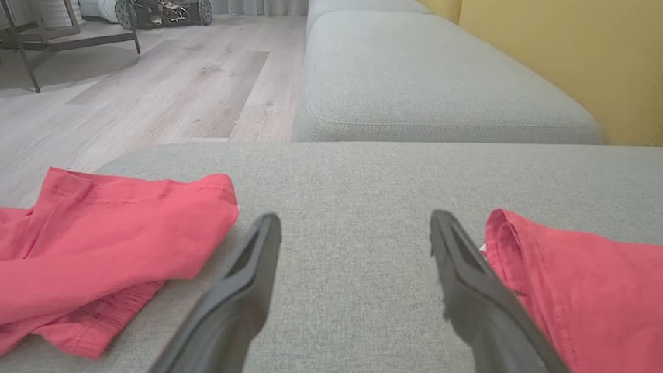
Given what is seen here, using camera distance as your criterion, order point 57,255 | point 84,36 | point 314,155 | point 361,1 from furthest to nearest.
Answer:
point 84,36, point 361,1, point 314,155, point 57,255

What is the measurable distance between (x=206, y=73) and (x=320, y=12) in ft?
2.295

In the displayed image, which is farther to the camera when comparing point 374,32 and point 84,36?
point 84,36

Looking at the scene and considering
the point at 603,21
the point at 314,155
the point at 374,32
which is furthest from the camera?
the point at 374,32

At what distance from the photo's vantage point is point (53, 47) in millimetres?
1990

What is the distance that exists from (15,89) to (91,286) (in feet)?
6.702

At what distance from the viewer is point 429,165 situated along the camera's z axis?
42.1 cm

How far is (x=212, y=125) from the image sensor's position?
1427mm

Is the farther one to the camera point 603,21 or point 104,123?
point 104,123

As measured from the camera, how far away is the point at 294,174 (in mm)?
403

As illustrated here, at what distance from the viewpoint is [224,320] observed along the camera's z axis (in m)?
0.072

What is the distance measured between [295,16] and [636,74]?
3.332 m

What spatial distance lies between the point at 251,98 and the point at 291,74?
0.396 metres

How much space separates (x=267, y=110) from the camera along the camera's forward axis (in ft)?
5.115

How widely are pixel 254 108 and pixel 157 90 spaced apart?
1.694ft

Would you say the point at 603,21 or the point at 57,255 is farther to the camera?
the point at 603,21

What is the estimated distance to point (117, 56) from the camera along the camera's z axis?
87.87 inches

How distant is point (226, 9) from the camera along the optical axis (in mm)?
3560

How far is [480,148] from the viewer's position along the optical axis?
0.467 meters

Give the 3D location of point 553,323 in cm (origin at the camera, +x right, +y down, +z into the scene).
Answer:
(12.0, 7.4, 19.4)

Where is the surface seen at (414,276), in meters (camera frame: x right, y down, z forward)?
(0.061, 0.066, 0.272)

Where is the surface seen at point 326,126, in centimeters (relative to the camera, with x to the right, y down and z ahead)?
(-0.8, -10.1, 64.3)

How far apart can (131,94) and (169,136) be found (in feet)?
1.750
